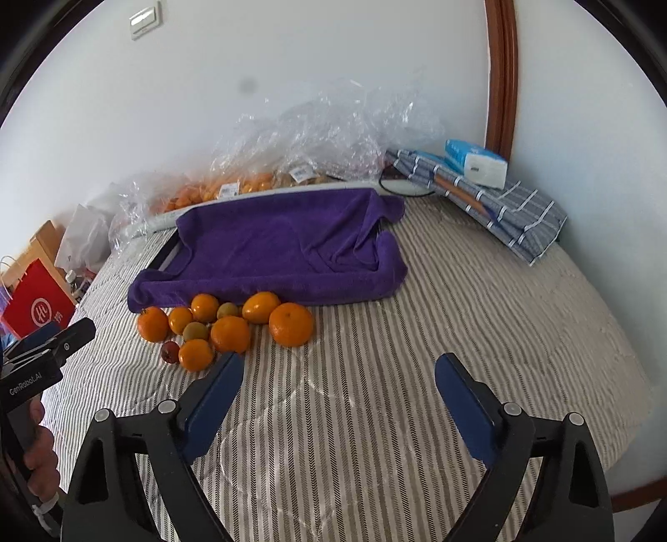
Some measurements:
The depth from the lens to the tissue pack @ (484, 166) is 37 centimetres.
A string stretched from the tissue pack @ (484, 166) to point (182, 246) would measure 54 centimetres.
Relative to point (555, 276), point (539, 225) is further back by 5 centimetres.
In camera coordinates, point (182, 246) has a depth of 37 centimetres.
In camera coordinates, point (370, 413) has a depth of 18 centimetres.
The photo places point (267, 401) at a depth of 20 centimetres.
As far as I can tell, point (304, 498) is 14 centimetres from the camera.
